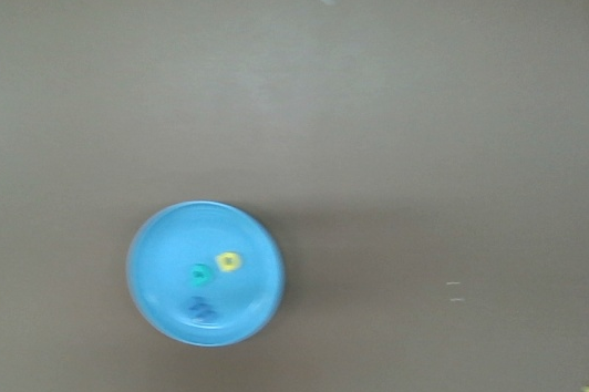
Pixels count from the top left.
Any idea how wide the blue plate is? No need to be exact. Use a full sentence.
Edge to edge, the blue plate spans 20 centimeters.
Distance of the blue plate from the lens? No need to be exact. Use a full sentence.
The distance between the camera and the blue plate comes out to 57 centimeters.
